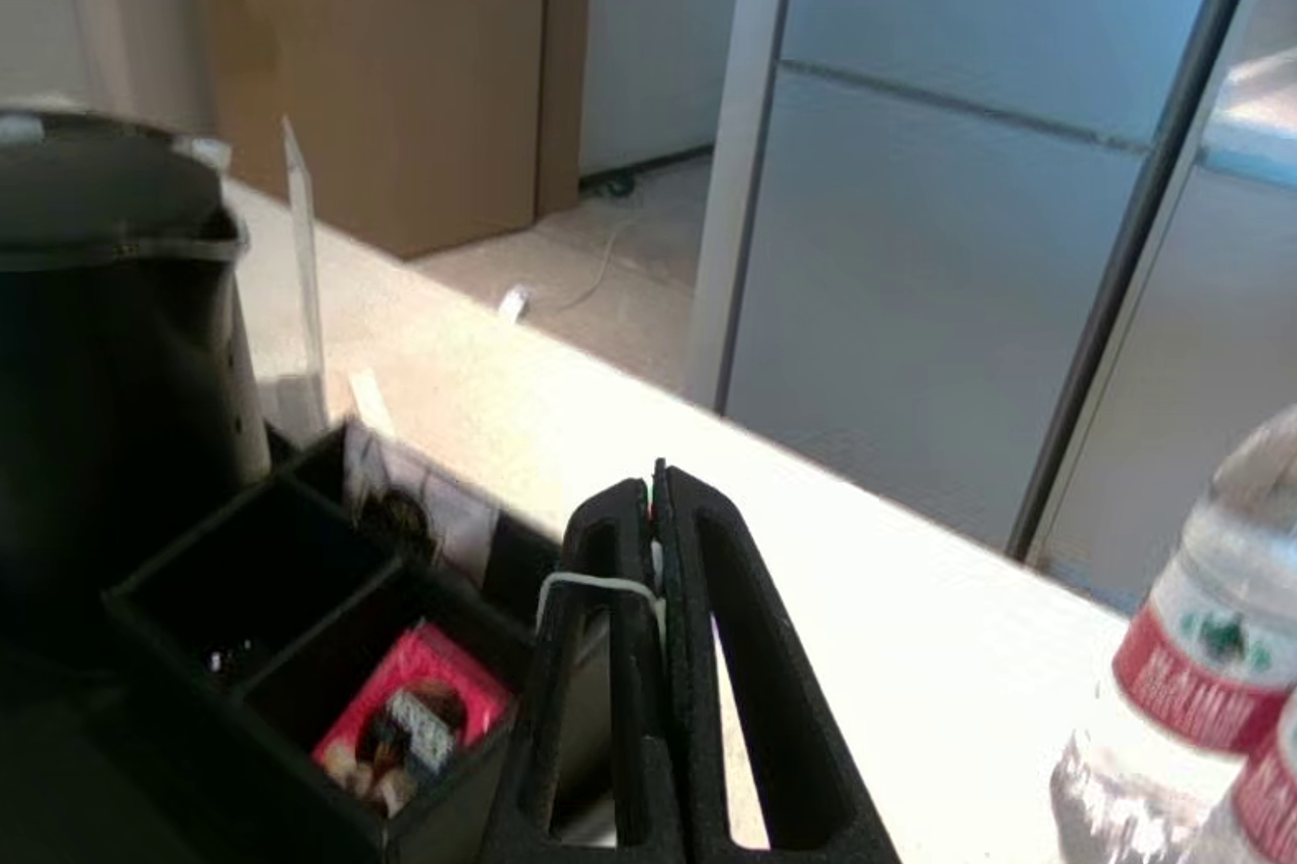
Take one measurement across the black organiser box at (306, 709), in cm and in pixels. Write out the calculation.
Actual size ≈ 12.5 cm
Endpoints: (219, 826), (425, 553)
Size in the image = √((425 - 219)² + (826 - 553)²) = 342 px
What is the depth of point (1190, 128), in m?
1.249
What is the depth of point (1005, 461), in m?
1.546
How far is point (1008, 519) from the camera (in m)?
1.570
